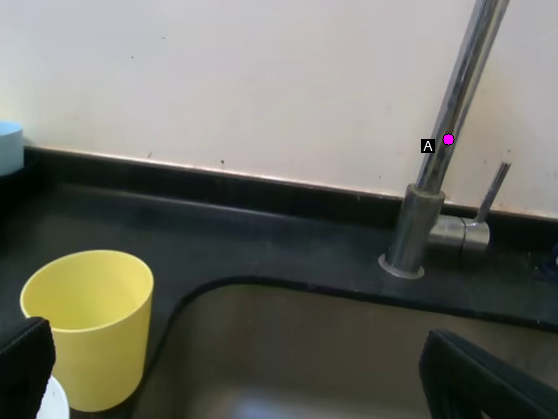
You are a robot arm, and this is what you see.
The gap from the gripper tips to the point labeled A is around 32.6 centimetres.
